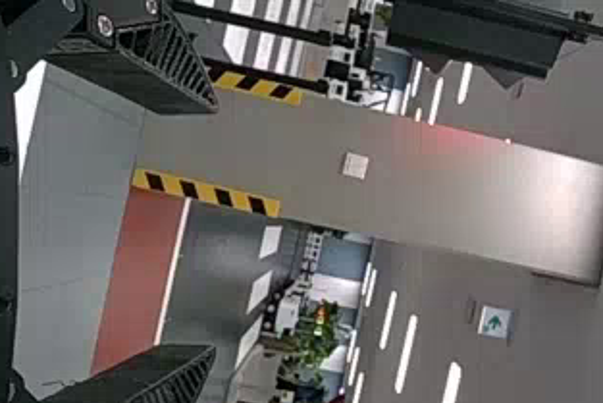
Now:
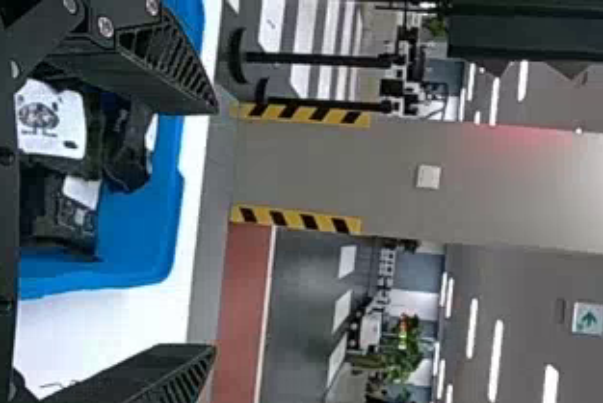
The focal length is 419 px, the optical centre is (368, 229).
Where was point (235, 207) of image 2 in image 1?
[140, 171]
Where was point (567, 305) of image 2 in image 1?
[476, 307]
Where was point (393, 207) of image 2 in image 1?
[316, 192]
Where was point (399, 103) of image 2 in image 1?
[343, 87]
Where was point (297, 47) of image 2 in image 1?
[236, 6]
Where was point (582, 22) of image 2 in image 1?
[521, 32]
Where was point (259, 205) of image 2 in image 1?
[167, 172]
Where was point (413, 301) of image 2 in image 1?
[335, 288]
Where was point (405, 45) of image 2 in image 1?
[356, 29]
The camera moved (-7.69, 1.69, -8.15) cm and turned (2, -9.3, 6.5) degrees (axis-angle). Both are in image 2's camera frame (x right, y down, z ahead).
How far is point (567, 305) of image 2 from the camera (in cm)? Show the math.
In image 1: (476, 307)
Lens distortion: small
With the camera's turn undone = (476, 307) rotated by (-2, 9.3, -6.5) degrees = (563, 310)
Parallax in y = 310 - 305 = 5 px, too small to triangulate
Depth ≈ 394.2 cm
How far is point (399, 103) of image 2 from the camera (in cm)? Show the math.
In image 1: (343, 87)
Lens distortion: small
With the camera's turn undone = (343, 87) rotated by (-2, 9.3, -6.5) degrees = (396, 103)
Parallax in x = 396 - 399 = -3 px, too small to triangulate
Depth ≈ 779.0 cm
